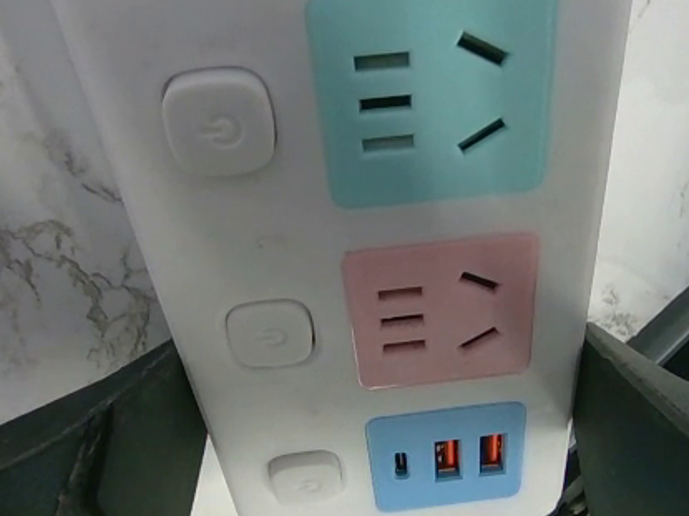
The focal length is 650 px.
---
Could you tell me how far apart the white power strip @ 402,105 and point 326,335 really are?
Around 4.4 centimeters

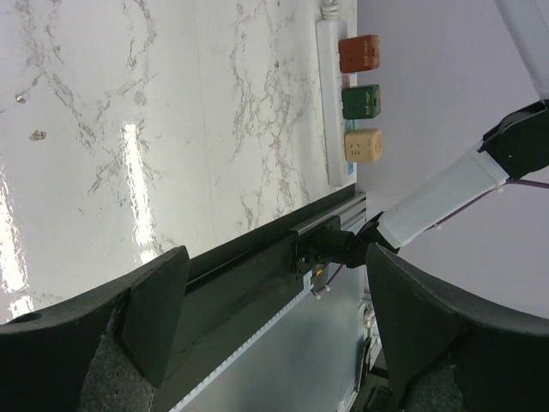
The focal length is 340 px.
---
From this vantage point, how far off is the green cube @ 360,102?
Around 61.4 centimeters

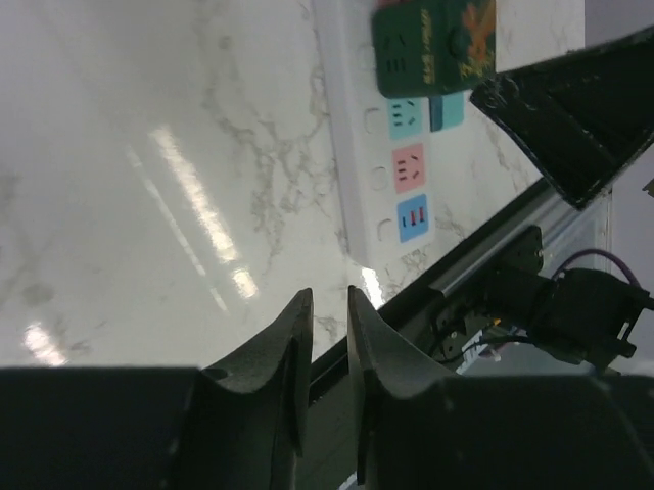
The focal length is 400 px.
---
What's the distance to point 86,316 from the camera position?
Around 23.6 centimeters

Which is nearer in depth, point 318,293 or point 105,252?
Point 105,252

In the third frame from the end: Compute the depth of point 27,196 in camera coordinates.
Around 11.8 centimeters

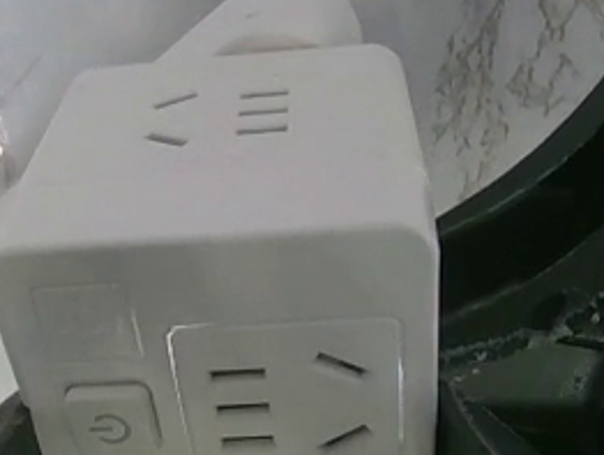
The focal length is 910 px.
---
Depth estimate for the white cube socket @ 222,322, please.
Around 12.1 centimeters

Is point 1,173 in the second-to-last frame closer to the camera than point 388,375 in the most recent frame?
No

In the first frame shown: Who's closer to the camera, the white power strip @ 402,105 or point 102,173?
The white power strip @ 402,105

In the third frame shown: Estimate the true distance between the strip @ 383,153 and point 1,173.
Around 22.9 centimeters

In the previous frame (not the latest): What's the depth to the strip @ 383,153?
Around 29.8 centimeters

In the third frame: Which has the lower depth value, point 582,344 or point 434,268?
Point 582,344

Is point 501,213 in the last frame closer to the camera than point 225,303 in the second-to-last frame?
Yes

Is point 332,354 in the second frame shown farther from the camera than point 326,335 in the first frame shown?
Yes

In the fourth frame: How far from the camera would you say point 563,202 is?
Around 20.4 centimeters

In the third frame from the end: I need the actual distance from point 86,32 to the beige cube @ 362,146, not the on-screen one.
Around 49.4 centimeters

